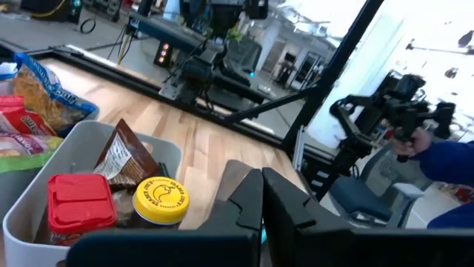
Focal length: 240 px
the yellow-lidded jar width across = 4.6 centimetres
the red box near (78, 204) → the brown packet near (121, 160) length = 7.3 centimetres
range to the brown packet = 25.6 centimetres
